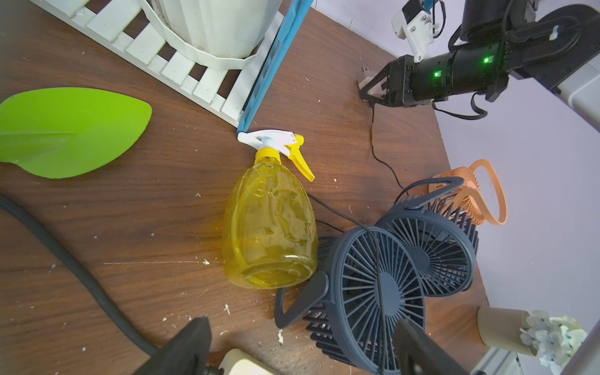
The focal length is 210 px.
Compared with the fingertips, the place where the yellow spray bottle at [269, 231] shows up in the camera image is higher.
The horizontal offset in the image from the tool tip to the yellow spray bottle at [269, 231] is 2.4 cm left.
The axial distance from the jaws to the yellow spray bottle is 7.8 cm.
